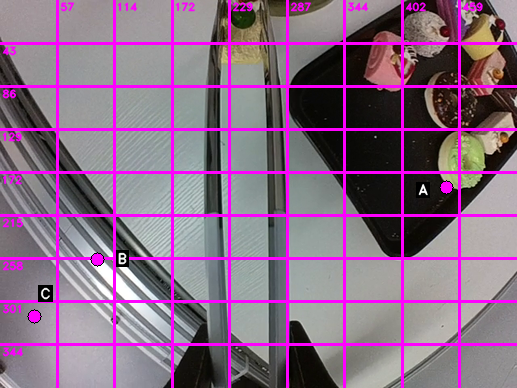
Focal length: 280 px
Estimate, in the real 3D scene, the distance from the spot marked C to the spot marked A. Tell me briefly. It comes to 23.9 inches.
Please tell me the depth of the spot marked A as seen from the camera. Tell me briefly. The camera is 11.4 inches from the spot marked A.
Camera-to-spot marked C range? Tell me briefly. I'd estimate 12.0 inches.
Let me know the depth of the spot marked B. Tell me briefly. Looks like 11.3 inches.
